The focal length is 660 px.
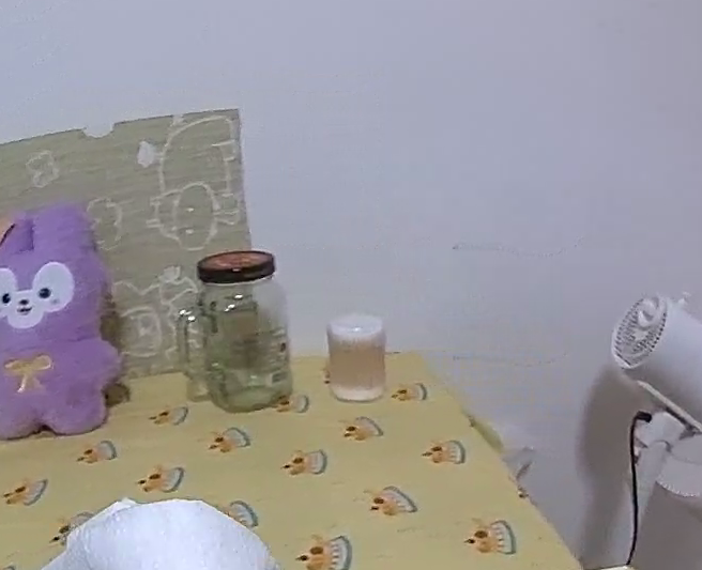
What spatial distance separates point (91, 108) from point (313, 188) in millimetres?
239

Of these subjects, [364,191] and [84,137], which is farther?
[364,191]

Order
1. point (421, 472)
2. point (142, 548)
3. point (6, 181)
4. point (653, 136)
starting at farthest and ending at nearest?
point (653, 136) > point (6, 181) > point (421, 472) > point (142, 548)

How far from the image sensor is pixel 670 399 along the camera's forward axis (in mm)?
673

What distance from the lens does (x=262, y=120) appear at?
0.663 m

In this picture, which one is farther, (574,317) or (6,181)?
(574,317)

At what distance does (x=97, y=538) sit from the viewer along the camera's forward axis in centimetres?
10.7

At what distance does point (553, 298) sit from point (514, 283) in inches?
2.45

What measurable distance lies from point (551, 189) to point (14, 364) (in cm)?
61.6

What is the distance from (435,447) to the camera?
0.545 m

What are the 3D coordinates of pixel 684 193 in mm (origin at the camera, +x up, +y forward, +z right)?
(153, 812, 450)

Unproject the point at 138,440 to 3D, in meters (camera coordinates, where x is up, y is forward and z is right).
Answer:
(-0.137, 0.557, -0.190)

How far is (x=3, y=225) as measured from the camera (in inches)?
23.37

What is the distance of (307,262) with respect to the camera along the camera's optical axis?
712 millimetres

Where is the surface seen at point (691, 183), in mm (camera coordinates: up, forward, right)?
(168, 810, 462)

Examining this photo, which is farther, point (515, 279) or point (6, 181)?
point (515, 279)

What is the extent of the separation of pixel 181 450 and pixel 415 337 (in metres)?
0.327

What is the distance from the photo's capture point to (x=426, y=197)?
0.727 meters

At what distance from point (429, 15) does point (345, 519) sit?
1.723 ft

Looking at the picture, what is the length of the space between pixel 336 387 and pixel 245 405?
0.301 ft

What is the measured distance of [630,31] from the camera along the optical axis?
73.6 cm

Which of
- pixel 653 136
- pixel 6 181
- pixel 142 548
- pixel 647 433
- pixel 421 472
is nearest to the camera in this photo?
pixel 142 548

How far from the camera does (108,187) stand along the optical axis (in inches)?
25.09
